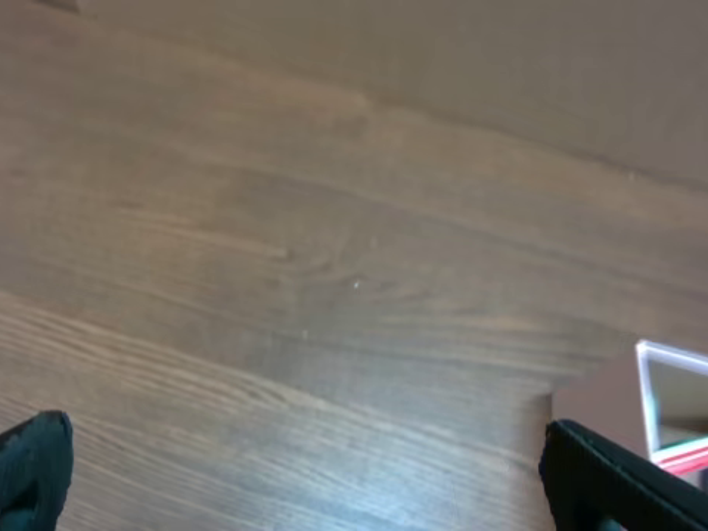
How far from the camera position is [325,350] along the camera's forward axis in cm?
39.1

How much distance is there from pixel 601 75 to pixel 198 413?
50.9 cm

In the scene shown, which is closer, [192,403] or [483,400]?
[192,403]

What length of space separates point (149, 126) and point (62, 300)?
21.7cm

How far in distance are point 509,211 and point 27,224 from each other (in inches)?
18.46

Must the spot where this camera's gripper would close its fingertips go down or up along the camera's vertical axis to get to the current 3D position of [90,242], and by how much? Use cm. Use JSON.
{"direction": "up", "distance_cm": 5.4}

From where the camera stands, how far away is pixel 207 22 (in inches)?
22.10

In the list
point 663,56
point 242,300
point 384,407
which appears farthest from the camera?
point 663,56

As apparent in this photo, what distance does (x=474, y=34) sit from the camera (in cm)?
50.8

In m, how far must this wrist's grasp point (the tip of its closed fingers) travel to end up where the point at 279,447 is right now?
0.269

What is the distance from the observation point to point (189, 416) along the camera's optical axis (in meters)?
0.340

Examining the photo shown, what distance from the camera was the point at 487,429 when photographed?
0.381 meters

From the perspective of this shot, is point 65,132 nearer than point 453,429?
No

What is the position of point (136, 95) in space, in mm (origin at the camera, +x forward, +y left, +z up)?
(515, 243, 190)

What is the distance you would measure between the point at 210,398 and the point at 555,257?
14.08 inches

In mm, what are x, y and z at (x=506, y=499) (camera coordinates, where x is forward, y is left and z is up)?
(354, -110, -169)

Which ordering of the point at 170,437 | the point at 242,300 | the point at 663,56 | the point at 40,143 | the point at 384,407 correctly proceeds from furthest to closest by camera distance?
the point at 663,56, the point at 40,143, the point at 242,300, the point at 384,407, the point at 170,437

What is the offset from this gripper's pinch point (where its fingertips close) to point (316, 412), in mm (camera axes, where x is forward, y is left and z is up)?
(266, 20, -77)

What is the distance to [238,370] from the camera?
36.6 centimetres

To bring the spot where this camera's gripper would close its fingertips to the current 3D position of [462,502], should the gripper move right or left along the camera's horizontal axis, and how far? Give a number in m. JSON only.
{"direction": "right", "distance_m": 0.086}

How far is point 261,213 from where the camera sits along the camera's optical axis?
0.457 m

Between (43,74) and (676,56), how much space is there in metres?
0.658

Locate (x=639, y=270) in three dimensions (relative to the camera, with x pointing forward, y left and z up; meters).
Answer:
(0.508, -0.288, -0.005)

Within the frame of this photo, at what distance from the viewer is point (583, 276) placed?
489 millimetres

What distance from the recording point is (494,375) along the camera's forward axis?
0.409 m

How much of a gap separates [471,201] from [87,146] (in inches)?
15.71

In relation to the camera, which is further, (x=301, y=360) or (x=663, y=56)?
(x=663, y=56)
